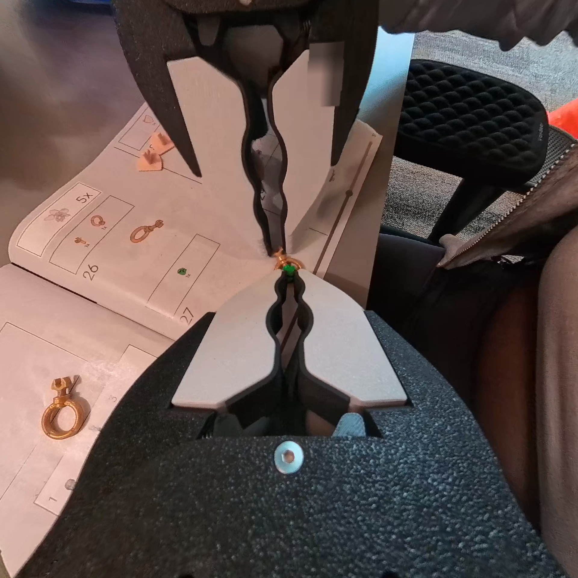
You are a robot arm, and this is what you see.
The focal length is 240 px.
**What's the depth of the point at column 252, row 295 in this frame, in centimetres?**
Somewhere near 10.5 centimetres.

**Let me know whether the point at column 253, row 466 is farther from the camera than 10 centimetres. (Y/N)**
N.

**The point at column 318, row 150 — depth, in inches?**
4.4 inches or so.

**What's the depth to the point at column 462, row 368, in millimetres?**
About 192 millimetres.

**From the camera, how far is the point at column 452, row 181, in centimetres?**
The camera is 103.8 centimetres from the point at column 452, row 181.

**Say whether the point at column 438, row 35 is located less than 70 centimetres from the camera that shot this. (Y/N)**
N.

